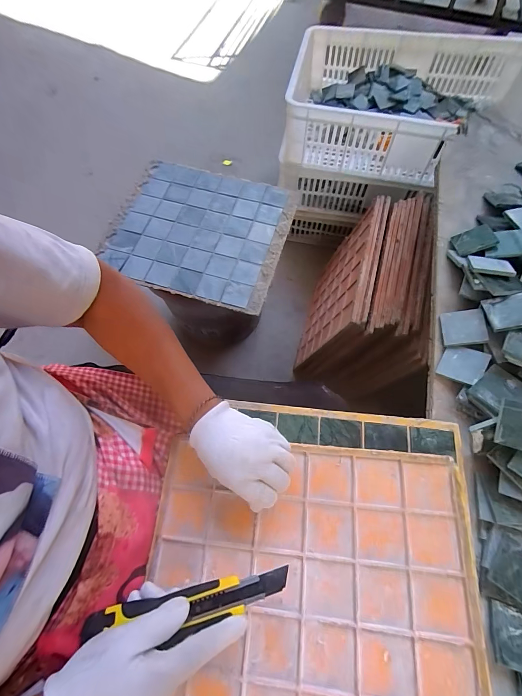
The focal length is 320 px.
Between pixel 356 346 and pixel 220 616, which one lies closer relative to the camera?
pixel 220 616

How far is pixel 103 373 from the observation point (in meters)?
0.431

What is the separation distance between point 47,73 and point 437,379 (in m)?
1.722

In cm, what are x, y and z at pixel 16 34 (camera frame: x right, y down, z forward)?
(-88.4, -113.4, 114.5)

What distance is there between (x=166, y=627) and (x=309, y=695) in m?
0.151

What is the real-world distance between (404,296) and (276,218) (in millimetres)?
306

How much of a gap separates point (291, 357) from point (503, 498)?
63.9cm

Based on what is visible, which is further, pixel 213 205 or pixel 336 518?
pixel 213 205

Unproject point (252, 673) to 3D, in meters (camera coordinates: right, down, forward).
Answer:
(-0.008, 0.304, 0.297)

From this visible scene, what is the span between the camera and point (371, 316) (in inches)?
23.70

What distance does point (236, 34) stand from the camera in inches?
41.41

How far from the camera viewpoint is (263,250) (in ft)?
2.124

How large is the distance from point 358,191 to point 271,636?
0.926m

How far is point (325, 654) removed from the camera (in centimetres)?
29.8

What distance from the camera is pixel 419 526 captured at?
0.333 m

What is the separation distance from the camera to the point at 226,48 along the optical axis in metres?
1.122

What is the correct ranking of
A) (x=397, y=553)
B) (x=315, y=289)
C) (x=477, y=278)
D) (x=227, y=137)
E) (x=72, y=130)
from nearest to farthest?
(x=397, y=553), (x=477, y=278), (x=315, y=289), (x=227, y=137), (x=72, y=130)

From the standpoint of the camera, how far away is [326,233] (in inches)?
40.20

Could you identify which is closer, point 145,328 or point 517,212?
point 145,328

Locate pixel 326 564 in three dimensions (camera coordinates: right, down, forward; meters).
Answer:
(0.067, 0.223, 0.327)

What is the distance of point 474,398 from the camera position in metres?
0.377

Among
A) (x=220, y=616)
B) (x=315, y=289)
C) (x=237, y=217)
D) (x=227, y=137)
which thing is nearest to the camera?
(x=220, y=616)

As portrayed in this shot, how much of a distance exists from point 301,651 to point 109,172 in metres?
1.759
